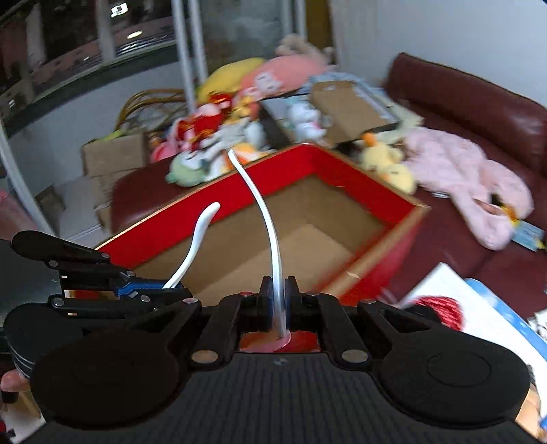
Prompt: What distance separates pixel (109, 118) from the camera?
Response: 205.0 centimetres

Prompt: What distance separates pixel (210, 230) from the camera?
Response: 46.2 centimetres

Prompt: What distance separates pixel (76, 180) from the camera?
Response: 212.8 centimetres

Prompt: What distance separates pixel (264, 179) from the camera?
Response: 46.7 centimetres

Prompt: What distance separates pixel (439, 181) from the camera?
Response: 72.6 centimetres

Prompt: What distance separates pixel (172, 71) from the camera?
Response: 210.5 centimetres

